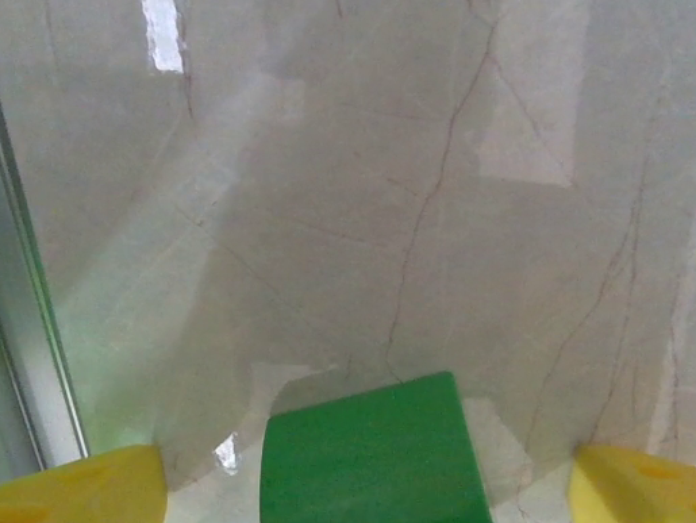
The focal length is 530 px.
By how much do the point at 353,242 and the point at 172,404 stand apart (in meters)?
0.04

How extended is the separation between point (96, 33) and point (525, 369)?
77 mm

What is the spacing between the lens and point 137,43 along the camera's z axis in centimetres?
6.8

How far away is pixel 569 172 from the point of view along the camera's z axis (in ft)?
0.23

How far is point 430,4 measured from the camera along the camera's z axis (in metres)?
0.07

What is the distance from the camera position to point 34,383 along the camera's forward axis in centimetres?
9.0

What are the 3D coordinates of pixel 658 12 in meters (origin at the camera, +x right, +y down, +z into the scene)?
(0.038, -0.031, 0.064)

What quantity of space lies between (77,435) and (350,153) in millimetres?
68

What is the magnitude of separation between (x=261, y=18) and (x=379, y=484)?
0.06 meters

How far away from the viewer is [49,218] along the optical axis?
7.6cm

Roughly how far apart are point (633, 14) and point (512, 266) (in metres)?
0.04

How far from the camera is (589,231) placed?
7.4 centimetres

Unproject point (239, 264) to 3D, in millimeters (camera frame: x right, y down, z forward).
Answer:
(-16, 0, 78)

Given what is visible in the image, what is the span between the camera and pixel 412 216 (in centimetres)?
7.5

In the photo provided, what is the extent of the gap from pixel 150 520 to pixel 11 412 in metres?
0.03

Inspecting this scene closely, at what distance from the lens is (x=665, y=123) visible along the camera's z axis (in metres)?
0.07

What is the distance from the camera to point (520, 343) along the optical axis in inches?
3.20

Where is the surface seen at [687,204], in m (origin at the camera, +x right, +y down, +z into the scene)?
(0.047, -0.008, 0.072)

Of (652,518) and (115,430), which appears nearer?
(652,518)

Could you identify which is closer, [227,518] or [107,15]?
[107,15]

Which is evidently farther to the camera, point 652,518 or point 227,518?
point 227,518
